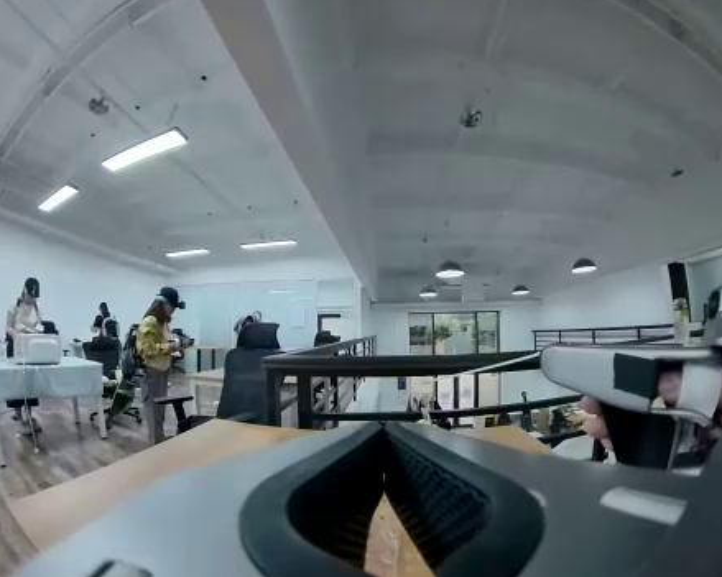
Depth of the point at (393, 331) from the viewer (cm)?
Approximately 693.1 centimeters.

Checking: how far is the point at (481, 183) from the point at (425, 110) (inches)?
Approximately 76.9 inches.

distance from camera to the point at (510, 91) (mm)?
Approximately 2171 millimeters.

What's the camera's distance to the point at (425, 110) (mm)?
Approximately 2719 millimeters.

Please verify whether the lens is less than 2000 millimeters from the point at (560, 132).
No.

